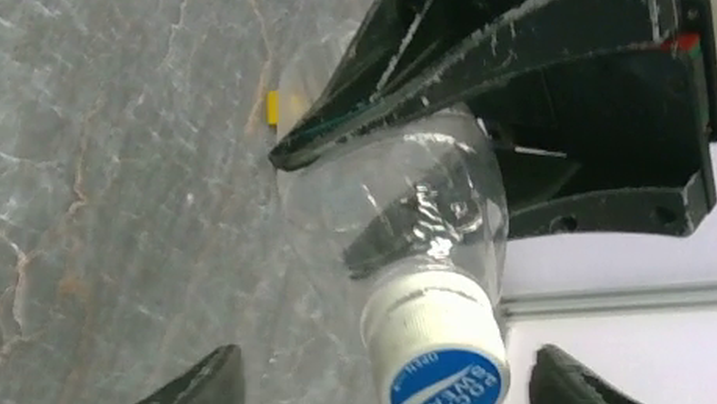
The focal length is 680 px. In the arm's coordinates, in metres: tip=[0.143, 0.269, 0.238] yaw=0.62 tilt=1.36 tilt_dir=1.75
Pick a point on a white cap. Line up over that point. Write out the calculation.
White cap: at (432, 334)
Going straight down, the gripper lands at: (387, 357)
Gap right in the image ≈ -0.005 m, ignoring height (the point only appears right of the landing spot because of the viewpoint)
Gap up in the image ≈ 0.003 m
Image right, in the arm's axes = (cos(yaw), sin(yaw)) = (cos(0.62), sin(0.62)) = (0.814, 0.581)
Image up, in the arm's axes = (-sin(yaw), cos(yaw)) = (-0.581, 0.814)
Move = gap right * image right + gap up * image up = -0.005 * (0.814, 0.581) + 0.003 * (-0.581, 0.814) = (-0.006, 0.000) m
New position = tip + move = (0.143, 0.269) + (-0.006, 0.000) = (0.137, 0.269) m
Length of the move = sqrt((-0.006)^2 + 0.000^2) = 0.006 m
Lined up already (within 0.02 m)? 0.006 < 0.02, so yes
